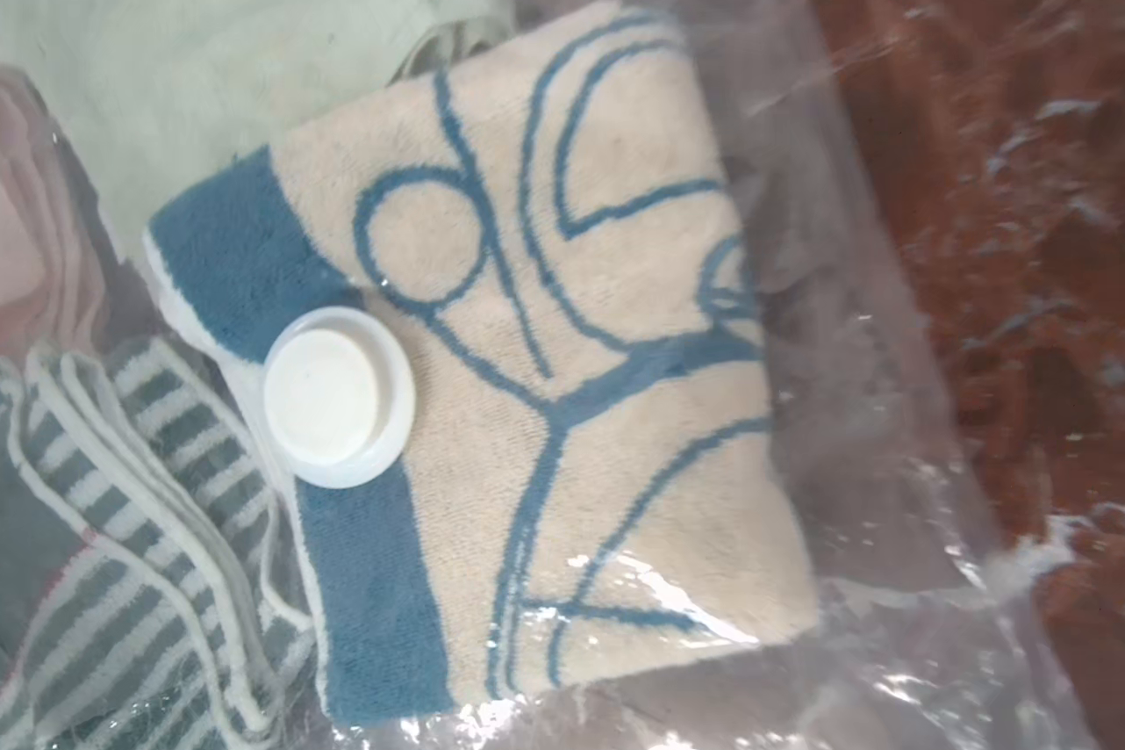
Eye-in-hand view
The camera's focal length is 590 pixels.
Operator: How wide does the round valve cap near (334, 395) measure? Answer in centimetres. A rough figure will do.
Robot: About 4 cm.
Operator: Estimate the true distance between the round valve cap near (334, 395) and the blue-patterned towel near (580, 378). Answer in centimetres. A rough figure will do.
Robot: About 6 cm.
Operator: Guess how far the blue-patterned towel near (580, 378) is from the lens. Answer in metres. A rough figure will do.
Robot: About 0.16 m.
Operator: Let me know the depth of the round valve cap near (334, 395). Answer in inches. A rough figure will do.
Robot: About 6 in.
